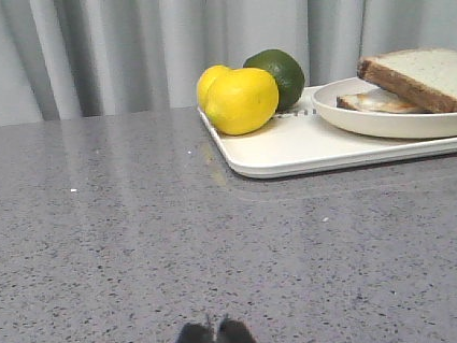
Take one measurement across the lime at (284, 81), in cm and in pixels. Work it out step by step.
Real span ≈ 6.9 cm
Edges: (261, 52), (298, 99)
Span in the image = √((298 − 261)² + (99 − 52)²) = 60 px
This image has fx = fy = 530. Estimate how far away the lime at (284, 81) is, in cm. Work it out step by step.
Distance = focal length × real span / span in the image = 530 × 6.9 / 60 = 61.0 cm
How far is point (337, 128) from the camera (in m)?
0.529
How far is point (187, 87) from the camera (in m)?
0.693
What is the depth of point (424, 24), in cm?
74.8
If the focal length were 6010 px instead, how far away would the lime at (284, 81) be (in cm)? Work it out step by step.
Distance = focal length × real span / span in the image = 6010 × 6.9 / 60 = 691.1 cm
